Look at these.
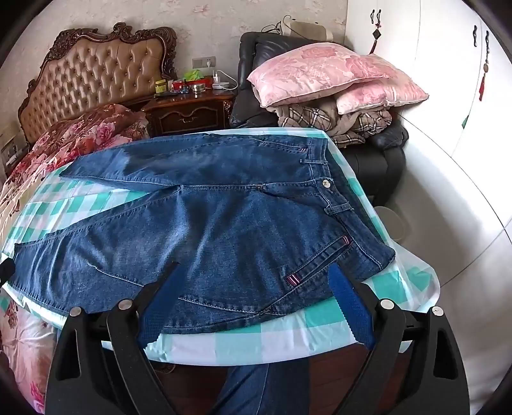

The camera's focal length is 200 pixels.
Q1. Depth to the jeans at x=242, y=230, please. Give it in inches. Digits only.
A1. 11.4

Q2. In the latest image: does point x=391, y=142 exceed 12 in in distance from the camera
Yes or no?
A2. Yes

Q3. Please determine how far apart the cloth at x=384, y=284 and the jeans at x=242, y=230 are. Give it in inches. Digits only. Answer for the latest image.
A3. 9.1

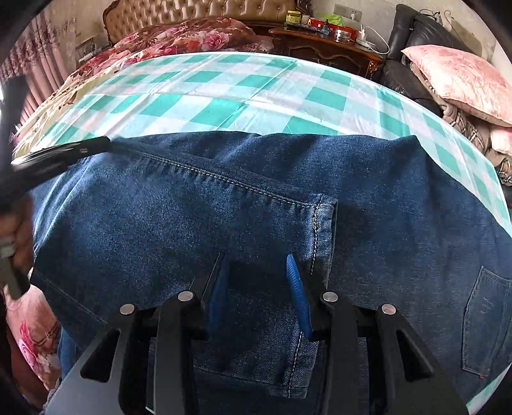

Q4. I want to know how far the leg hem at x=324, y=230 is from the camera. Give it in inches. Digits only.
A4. 4.9

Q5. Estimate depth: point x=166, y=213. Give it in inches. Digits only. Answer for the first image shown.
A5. 12.3

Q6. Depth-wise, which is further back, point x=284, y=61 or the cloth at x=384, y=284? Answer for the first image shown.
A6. point x=284, y=61

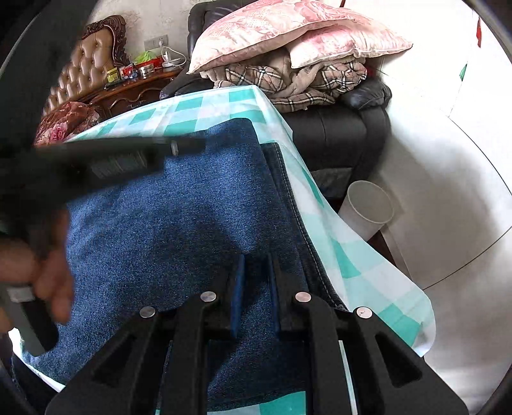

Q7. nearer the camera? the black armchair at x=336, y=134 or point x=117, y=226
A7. point x=117, y=226

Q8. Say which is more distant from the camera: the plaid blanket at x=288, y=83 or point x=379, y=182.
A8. point x=379, y=182

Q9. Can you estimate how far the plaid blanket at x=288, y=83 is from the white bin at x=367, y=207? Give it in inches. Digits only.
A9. 24.2

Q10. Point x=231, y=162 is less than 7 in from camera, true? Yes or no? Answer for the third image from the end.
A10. No

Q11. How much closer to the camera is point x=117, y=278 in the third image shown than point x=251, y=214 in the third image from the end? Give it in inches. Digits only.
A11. 7.8

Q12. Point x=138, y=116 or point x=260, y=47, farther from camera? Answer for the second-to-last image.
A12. point x=260, y=47

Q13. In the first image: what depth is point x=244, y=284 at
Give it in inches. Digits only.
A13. 9.3

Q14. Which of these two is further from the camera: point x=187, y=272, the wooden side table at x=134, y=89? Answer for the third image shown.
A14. wooden side table at x=134, y=89

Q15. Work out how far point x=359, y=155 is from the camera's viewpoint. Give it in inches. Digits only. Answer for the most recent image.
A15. 27.2

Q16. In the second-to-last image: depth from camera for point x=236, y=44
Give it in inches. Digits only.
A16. 28.9

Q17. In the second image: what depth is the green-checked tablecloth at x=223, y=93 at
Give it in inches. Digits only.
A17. 9.8

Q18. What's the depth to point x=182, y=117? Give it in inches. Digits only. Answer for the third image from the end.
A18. 40.0

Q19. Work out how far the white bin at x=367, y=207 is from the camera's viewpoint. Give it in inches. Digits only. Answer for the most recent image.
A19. 31.0

